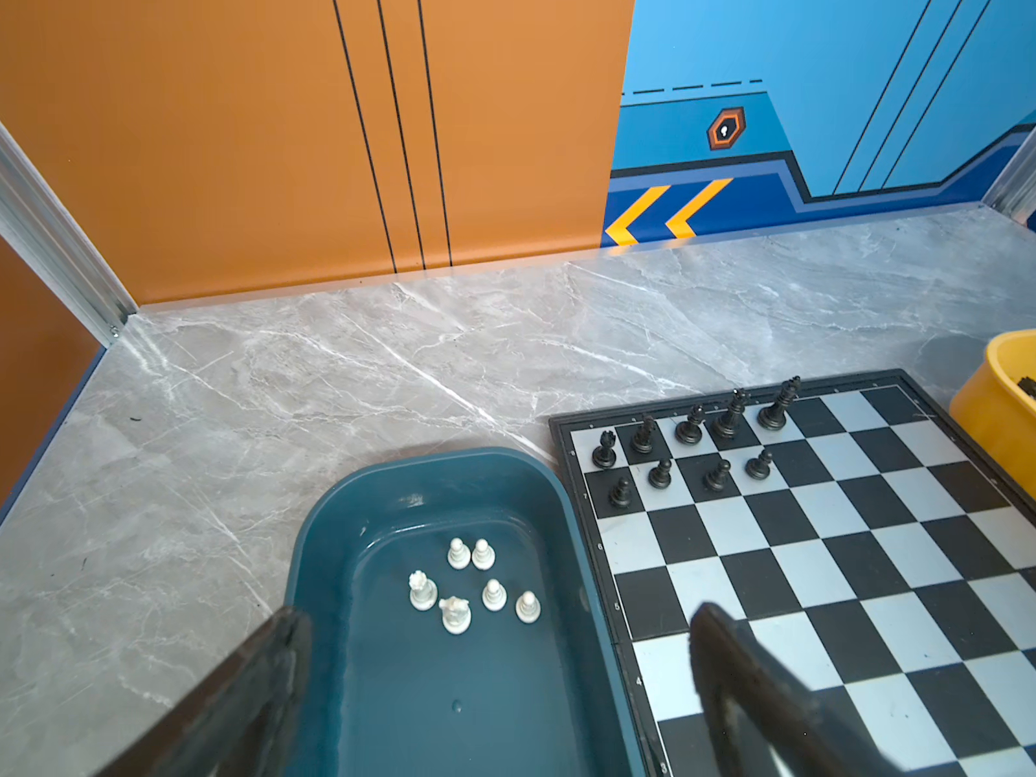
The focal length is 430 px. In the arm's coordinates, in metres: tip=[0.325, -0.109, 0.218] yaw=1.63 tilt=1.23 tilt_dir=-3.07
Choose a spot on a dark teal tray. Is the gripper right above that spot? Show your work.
Dark teal tray: pixel (498, 700)
Going straight down, the gripper lands at: (499, 752)
Gap right in the image ≈ -0.001 m
Gap up in the image ≈ 0.022 m
Image right, in the arm's axes = (cos(yaw), sin(yaw)) = (cos(1.63), sin(1.63)) = (-0.059, 0.998)
Image up, in the arm's axes = (-sin(yaw), cos(yaw)) = (-0.998, -0.059)
Move = gap right * image right + gap up * image up = -0.001 * (-0.059, 0.998) + 0.022 * (-0.998, -0.059) = (-0.022, -0.002) m
Goal = tip + move = (0.325, -0.109) + (-0.022, -0.002) = (0.303, -0.111) m
Length of the move = sqrt((-0.022)^2 + (-0.002)^2) = 0.022 m
Lined up (within 0.02 m)? 0.022 >= 0.02, so no
